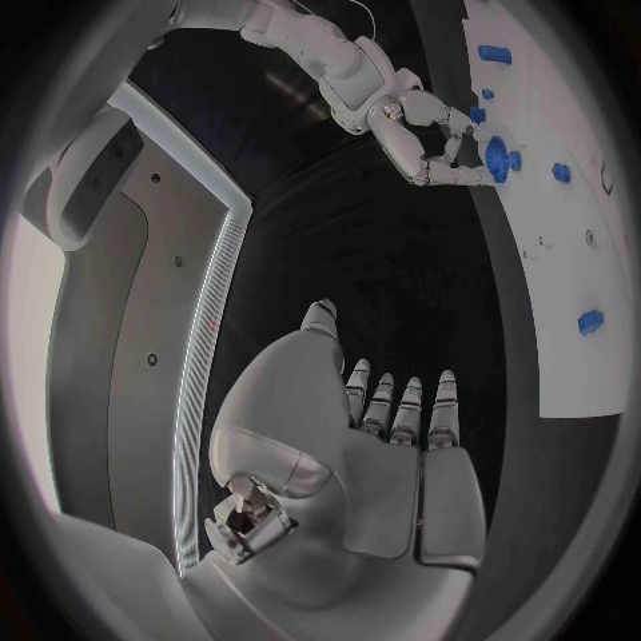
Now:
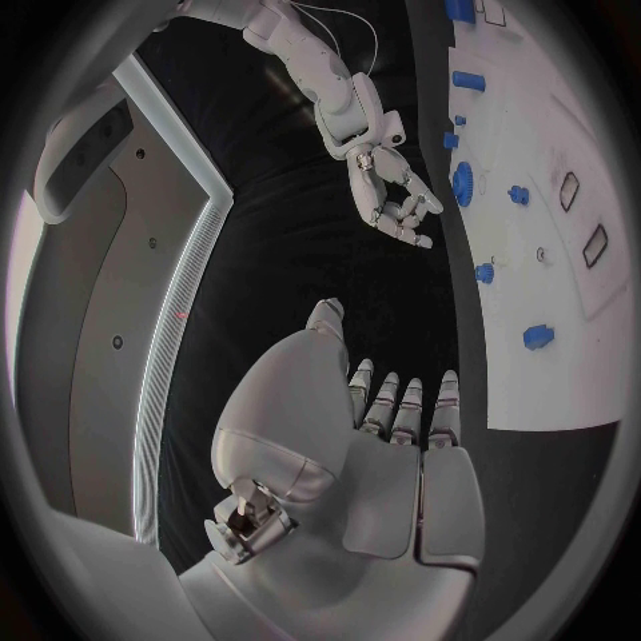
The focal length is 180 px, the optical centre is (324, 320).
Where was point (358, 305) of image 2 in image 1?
[392, 296]
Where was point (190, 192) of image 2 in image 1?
[209, 208]
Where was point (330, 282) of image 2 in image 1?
[359, 275]
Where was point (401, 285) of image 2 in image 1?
[434, 271]
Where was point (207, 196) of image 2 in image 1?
[226, 209]
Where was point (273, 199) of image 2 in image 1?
[292, 200]
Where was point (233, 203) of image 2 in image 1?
[252, 211]
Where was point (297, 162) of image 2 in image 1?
[311, 159]
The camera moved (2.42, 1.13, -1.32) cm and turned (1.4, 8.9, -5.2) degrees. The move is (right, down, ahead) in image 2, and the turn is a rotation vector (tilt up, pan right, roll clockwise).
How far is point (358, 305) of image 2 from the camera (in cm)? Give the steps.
In image 1: (392, 296)
Lens distortion: small
With the camera's turn undone = (392, 296) rotated by (-1.4, -8.9, 5.2) degrees = (363, 306)
Parallax in x = 363 − 358 = 5 px, too small to triangulate
Depth by eye ≈ 65.6 cm
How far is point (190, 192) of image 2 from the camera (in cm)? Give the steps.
In image 1: (209, 208)
Lens distortion: too large to triangulate
Depth by eye ≈ 104.5 cm
